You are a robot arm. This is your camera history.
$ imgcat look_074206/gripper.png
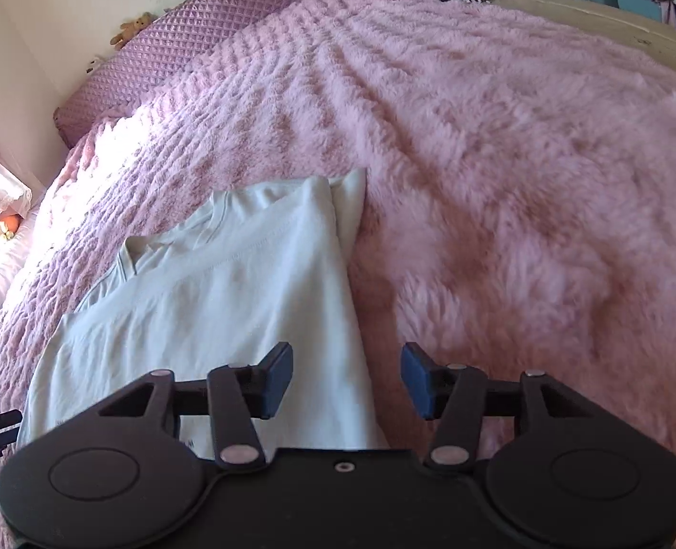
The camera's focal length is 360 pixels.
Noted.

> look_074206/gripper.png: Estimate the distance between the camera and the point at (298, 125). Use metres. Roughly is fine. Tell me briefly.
I'd estimate 0.45 metres.
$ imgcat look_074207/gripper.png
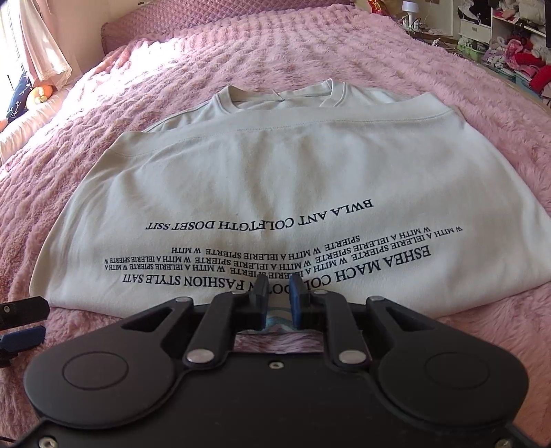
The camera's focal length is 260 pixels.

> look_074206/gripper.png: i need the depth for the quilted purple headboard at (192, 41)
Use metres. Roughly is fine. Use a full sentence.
The camera is 1.52 metres from the quilted purple headboard at (192, 41).
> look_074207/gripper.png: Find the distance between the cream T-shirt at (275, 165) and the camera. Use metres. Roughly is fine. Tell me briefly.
Depth: 0.21 metres.
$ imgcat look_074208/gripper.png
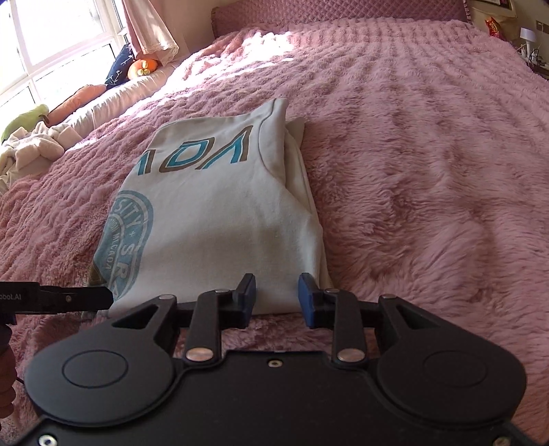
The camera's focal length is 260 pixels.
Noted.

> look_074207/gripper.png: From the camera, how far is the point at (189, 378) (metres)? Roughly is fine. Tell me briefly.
The depth is 0.05 metres.
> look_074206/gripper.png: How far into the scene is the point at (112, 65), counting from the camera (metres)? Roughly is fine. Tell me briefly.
Roughly 1.53 metres from the viewpoint.
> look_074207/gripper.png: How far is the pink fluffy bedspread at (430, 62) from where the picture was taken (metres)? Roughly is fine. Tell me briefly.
Close to 0.45 metres.
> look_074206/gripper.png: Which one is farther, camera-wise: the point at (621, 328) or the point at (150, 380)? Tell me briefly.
The point at (621, 328).
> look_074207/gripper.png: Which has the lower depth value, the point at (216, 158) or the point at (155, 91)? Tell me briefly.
The point at (216, 158) is closest.
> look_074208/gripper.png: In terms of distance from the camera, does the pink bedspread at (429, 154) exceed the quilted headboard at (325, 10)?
no
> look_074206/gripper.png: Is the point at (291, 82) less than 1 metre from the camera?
yes
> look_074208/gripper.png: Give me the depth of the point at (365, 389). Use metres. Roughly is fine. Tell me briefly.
The camera is 0.04 metres from the point at (365, 389).
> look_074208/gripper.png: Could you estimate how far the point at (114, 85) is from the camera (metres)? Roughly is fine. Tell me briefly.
I'd estimate 1.30 metres.
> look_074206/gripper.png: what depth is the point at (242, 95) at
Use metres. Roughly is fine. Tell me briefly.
About 0.79 metres from the camera.
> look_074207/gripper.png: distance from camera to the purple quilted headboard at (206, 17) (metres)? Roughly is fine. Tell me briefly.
1.38 metres from the camera.
